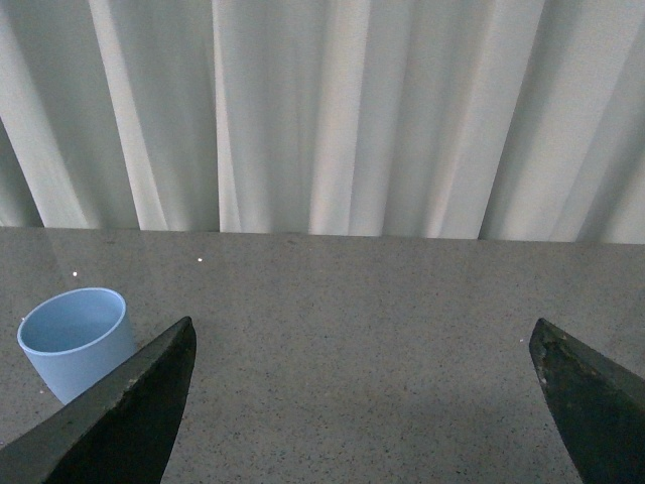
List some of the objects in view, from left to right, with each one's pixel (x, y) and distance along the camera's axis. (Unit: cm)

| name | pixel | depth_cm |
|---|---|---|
| light blue cup | [73, 339] | 37.3 |
| white curtain | [471, 119] | 55.7 |

